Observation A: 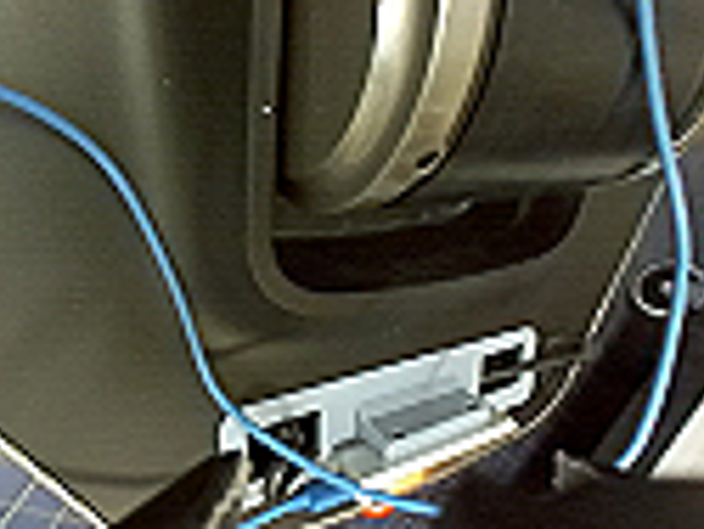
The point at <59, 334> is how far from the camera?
about 17.6 cm
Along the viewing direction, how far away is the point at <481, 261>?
about 27.9 cm
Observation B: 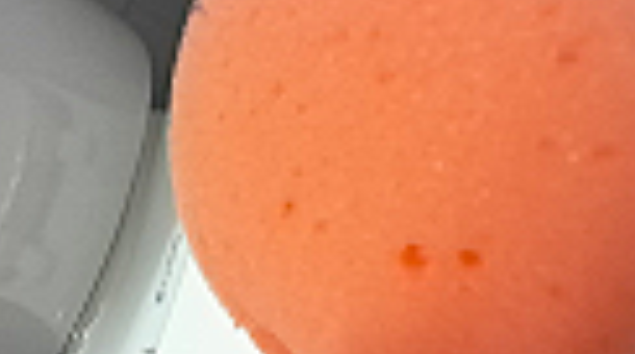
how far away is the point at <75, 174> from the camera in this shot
about 32.0 cm
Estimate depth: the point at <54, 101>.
about 31.0 cm
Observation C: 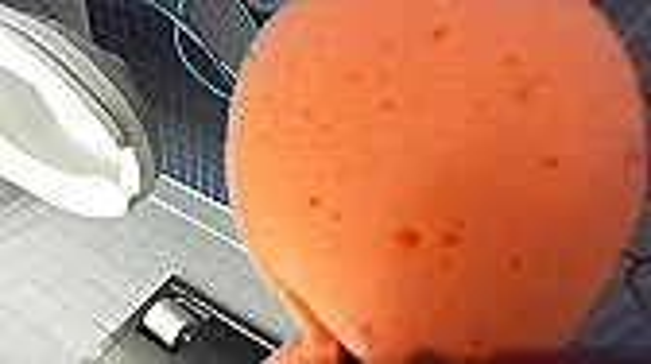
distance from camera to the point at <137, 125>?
about 56.2 cm
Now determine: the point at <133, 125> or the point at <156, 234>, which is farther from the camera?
the point at <156, 234>
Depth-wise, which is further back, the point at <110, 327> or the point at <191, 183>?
the point at <191, 183>
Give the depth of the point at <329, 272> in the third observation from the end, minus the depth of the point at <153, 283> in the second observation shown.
-8.1 cm
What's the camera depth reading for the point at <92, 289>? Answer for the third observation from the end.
about 17.9 cm
